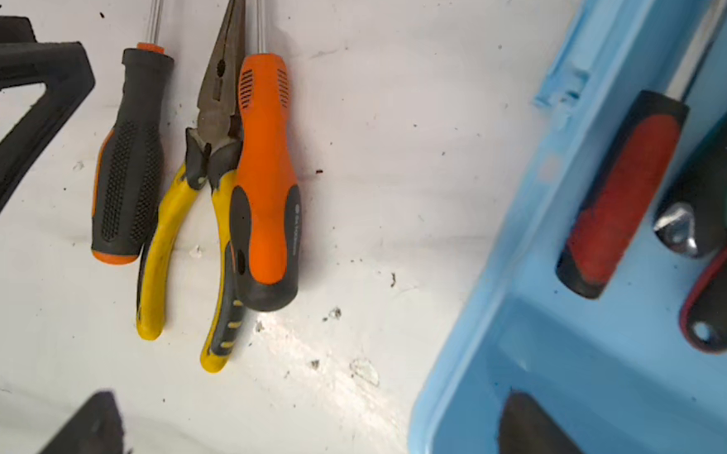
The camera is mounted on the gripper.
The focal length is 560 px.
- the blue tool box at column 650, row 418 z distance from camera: 21.5 centimetres
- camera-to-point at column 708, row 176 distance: 18.6 centimetres
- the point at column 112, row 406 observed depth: 9.6 centimetres
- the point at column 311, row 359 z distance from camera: 25.5 centimetres
